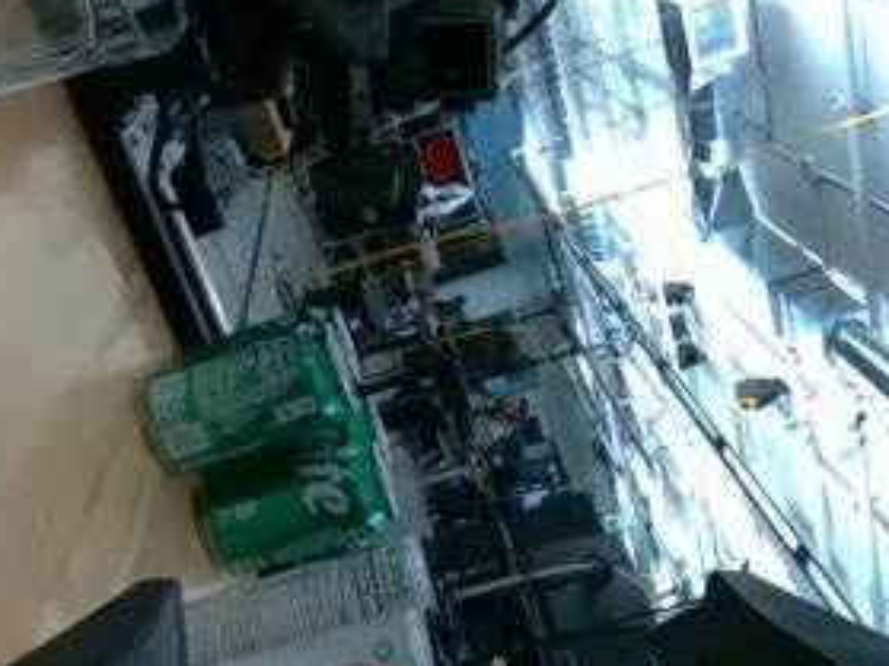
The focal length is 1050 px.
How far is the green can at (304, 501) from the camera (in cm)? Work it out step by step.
Physical size: about 12.1 cm
Edge pixels: (212, 539), (386, 468)
Size in pixels = sqrt((386 - 212)^2 + (539 - 468)^2) = 188 px
Depth = focal length * physical size / size in pixels = 1050 * 12.1 / 188 = 67.6 cm
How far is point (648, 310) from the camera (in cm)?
500.8
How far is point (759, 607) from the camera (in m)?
0.095
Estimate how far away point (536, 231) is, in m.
4.787
